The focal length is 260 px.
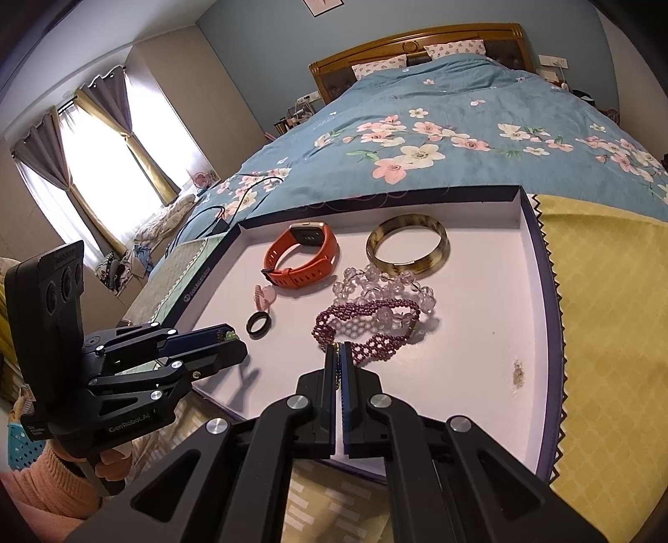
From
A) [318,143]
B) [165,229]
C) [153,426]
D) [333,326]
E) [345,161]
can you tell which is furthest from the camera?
[165,229]

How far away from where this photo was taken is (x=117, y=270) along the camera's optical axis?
4.925 feet

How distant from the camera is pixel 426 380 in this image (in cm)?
12.2

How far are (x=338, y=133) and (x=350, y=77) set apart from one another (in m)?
1.56

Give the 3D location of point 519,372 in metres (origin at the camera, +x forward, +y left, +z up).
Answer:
(0.100, -0.093, -0.042)

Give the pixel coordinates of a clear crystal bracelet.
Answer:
(384,288)

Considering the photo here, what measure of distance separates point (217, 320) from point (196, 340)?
0.234 ft

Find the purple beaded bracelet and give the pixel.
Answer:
[367,330]

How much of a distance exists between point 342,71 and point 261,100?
3.462 ft

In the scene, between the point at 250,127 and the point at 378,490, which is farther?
the point at 250,127

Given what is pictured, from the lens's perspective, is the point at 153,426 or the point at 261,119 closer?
the point at 153,426

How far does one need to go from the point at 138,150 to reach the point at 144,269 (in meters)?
1.21

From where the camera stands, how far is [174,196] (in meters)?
2.05

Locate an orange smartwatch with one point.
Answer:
(304, 255)

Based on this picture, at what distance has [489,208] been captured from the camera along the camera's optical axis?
0.527 feet

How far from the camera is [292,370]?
0.16 metres

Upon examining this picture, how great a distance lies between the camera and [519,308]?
12.0 centimetres

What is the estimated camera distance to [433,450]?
2.45 inches

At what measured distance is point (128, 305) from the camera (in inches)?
61.01

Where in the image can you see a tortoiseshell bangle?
[407,247]

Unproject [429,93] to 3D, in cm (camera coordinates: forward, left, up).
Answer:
(82.1, -40.9, 85.1)
